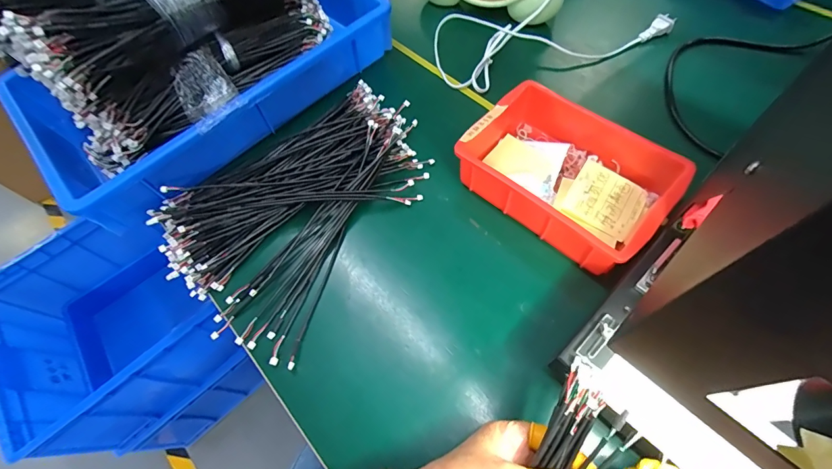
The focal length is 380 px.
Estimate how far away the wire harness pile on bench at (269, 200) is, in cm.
43.5
